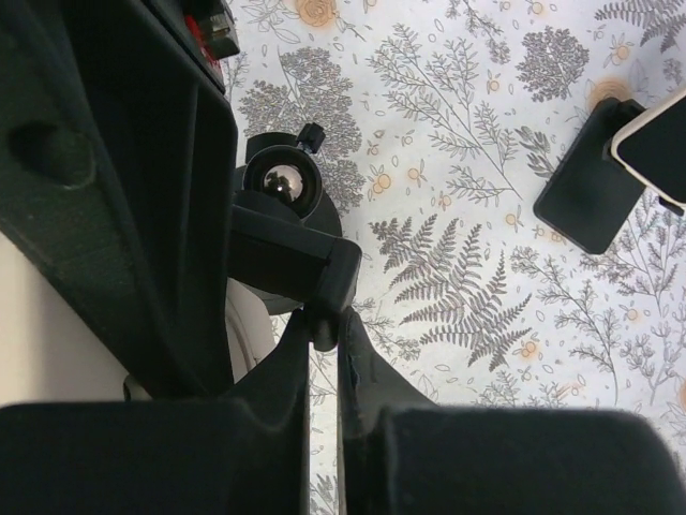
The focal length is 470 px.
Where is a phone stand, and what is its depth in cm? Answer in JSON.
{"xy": [591, 193], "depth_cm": 37.3}
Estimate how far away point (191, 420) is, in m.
0.034
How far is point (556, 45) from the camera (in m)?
0.372
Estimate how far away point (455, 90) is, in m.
0.366
